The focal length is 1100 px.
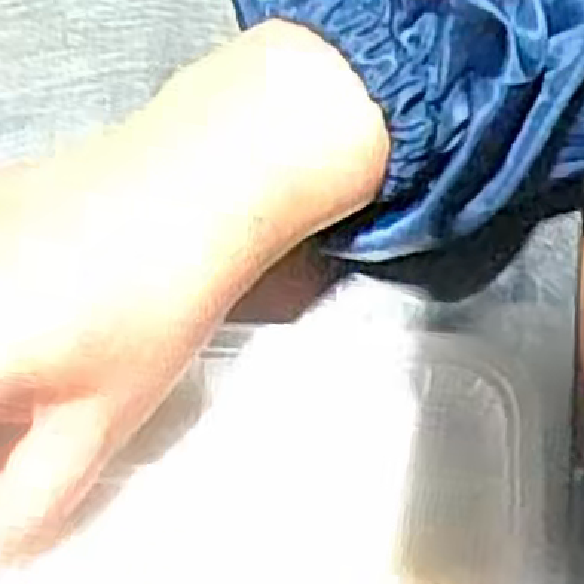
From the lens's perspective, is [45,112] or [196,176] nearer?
[196,176]

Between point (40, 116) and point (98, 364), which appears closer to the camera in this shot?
point (98, 364)

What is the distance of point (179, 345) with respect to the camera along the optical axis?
0.287 meters

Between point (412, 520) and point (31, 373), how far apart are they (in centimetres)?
12.5

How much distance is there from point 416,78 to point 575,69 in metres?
0.041

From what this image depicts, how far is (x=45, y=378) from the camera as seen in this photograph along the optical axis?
0.909ft

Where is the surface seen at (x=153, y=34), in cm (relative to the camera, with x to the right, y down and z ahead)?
(-5.1, -9.4, 41.1)

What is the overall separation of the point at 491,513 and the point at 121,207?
145 mm

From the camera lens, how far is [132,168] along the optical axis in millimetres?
294

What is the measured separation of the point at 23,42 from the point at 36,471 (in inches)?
7.21

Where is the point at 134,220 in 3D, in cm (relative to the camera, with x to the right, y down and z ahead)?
(-4.1, -1.9, 29.1)

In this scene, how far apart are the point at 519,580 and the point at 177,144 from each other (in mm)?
161

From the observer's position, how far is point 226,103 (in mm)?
294

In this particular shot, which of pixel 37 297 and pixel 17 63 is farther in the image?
pixel 17 63

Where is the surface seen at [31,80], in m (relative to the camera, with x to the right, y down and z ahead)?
(-0.094, -0.076, 0.406)

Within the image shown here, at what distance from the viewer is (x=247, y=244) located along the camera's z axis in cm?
28.8

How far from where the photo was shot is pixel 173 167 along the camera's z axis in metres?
0.294

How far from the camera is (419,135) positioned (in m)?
0.293

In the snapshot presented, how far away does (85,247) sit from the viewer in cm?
28.9

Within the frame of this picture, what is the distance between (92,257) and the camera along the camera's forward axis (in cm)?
28.8

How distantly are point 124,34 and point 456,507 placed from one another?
0.212 m
